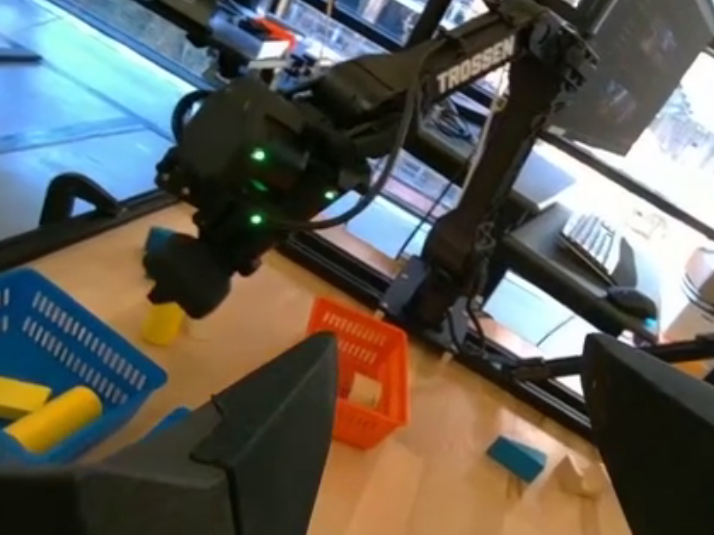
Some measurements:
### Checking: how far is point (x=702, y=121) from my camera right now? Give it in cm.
299.2 centimetres.

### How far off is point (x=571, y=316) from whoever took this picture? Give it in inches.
42.1 inches.

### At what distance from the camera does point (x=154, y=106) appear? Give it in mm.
3355 millimetres.

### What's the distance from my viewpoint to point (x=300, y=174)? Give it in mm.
394 millimetres.

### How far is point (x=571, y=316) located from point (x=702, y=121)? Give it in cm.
264.8 centimetres.

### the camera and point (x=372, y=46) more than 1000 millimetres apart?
Yes.

